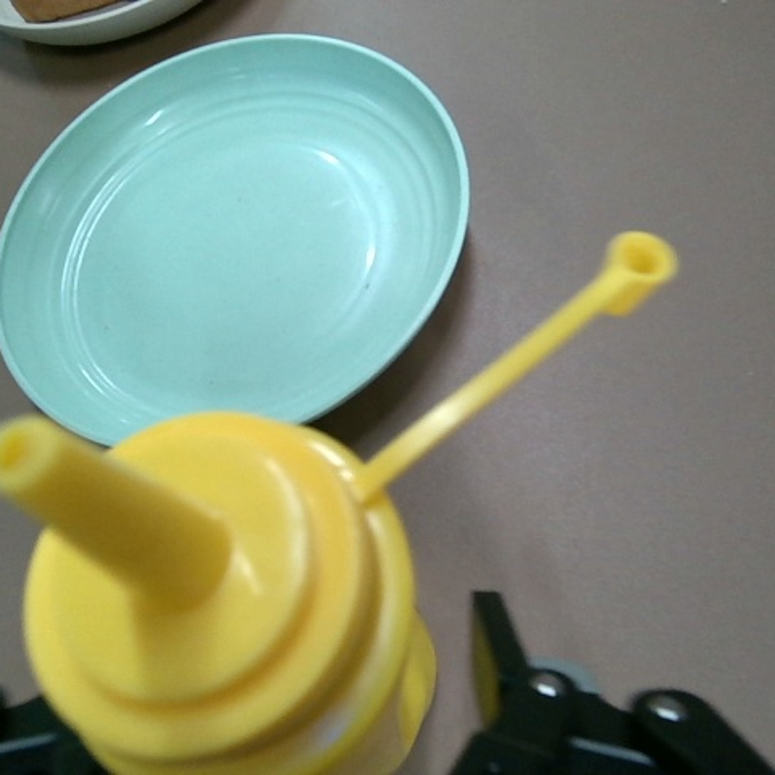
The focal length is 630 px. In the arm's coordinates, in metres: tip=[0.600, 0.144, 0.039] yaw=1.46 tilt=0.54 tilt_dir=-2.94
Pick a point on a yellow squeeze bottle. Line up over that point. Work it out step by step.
Yellow squeeze bottle: pixel (223, 625)
Going straight down, the gripper lands at: (342, 617)
Error right in the image: about 0.007 m (as if seen from straight overhead; perspective puts the point's pixel left of the landing spot)
Error up in the image: about -0.004 m
Image right, in the arm's axes = (cos(yaw), sin(yaw)) = (cos(1.46), sin(1.46)) = (0.111, 0.994)
Image up, in the arm's axes = (-sin(yaw), cos(yaw)) = (-0.994, 0.111)
Move = error right * image right + error up * image up = 0.007 * (0.111, 0.994) + (-0.004) * (-0.994, 0.111) = (0.005, 0.007) m
Target = tip + move = (0.600, 0.144) + (0.005, 0.007) = (0.605, 0.151) m
Length of the move = sqrt(0.005^2 + 0.007^2) = 0.009 m
Lined up already (within 0.02 m)? 0.009 < 0.02, so yes
